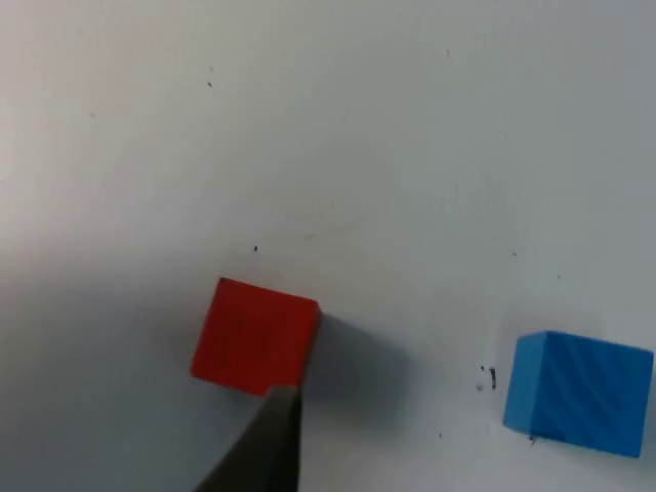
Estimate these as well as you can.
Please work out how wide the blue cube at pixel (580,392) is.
6.6 cm

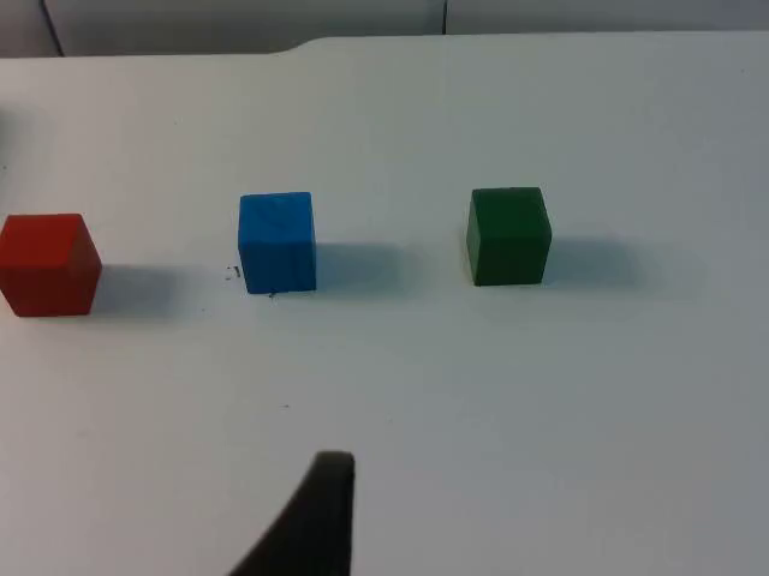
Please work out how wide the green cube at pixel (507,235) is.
6.1 cm

